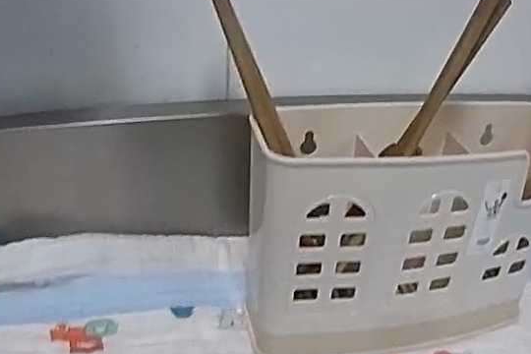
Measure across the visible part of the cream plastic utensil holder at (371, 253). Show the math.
True size ≈ 15.5 cm
Edges: (399, 103), (406, 349)
Apparent size = √((406 − 399)² + (349 − 103)²) = 246 px
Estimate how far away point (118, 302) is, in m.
0.407
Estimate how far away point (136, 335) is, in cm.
38.2
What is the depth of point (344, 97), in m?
0.447
